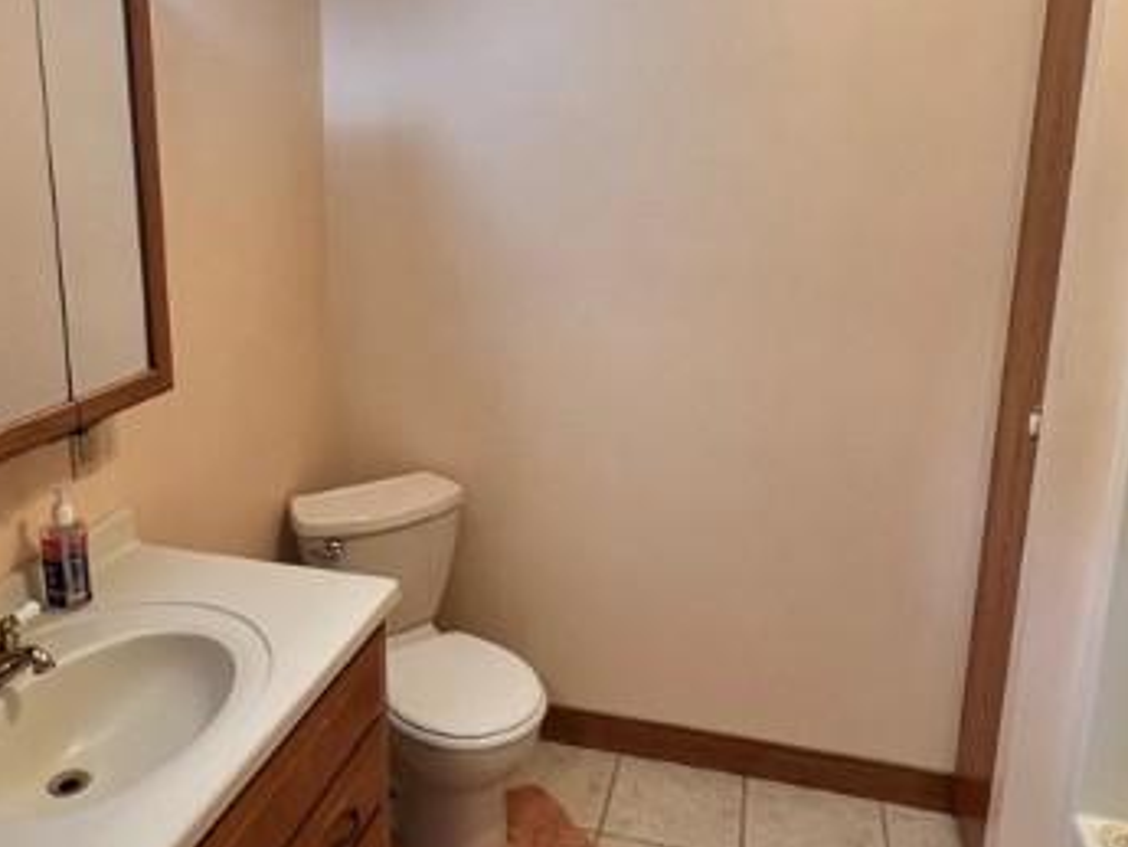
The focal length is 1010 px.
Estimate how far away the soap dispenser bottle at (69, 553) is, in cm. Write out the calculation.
Edges: (60, 494), (68, 612)
Actual size ≈ 18.3 cm
Size in the image = √((68 − 60)² + (612 − 494)²) = 118 px
Depth = focal length × actual size / size in the image = 1010 × 18.3 / 118 = 156.6 cm
